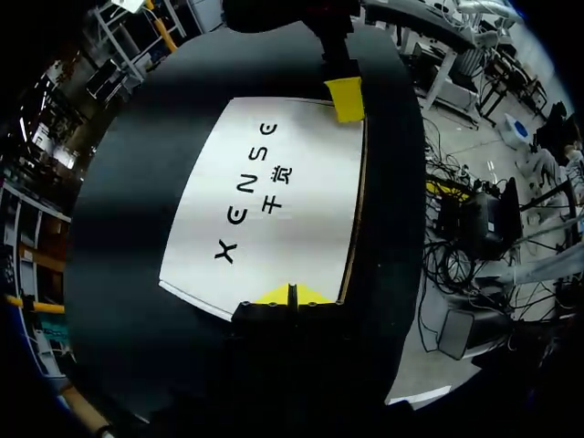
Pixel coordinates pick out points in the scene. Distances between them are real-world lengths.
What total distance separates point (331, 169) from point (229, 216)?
7.9cm

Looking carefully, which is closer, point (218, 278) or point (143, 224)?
point (218, 278)

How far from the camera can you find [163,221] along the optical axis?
0.604 ft

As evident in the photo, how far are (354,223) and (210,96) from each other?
279 mm

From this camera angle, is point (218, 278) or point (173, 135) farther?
point (173, 135)

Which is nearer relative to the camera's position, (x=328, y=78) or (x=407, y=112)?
(x=328, y=78)

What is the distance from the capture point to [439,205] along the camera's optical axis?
0.783 metres

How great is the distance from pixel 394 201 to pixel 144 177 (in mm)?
311

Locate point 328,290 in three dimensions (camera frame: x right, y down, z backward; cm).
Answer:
(2.1, 4.6, -10.8)

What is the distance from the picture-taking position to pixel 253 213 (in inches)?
5.09

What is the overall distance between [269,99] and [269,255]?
0.150 m

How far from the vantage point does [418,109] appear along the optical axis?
0.645ft

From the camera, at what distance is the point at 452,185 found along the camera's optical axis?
34.50 inches

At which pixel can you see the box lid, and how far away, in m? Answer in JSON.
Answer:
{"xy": [275, 202], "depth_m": 0.129}

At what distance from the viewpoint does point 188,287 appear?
12.3 centimetres

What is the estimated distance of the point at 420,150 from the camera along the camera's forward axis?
0.178m

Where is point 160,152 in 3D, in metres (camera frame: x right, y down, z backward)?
(-0.190, -0.088, -0.217)

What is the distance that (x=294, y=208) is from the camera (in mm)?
125
